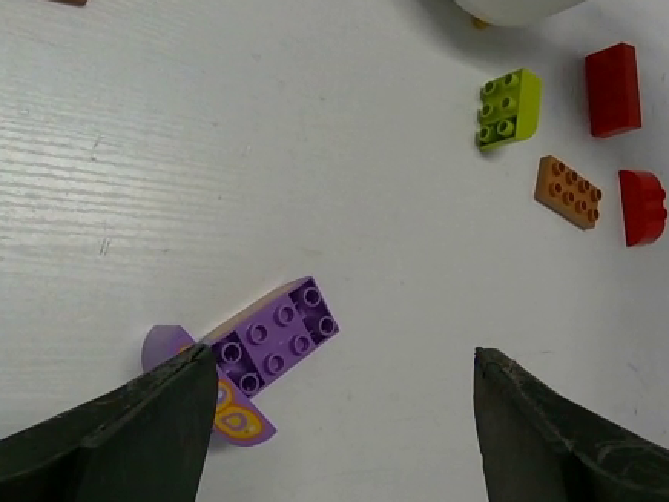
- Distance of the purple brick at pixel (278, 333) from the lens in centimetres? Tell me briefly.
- The purple brick at pixel (278, 333) sits about 28 cm away.
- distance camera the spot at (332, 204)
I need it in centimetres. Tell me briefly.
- 33 cm or so.
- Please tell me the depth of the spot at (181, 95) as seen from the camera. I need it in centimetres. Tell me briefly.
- It's roughly 28 cm from the lens.
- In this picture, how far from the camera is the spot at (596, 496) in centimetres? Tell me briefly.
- It's roughly 7 cm from the lens.
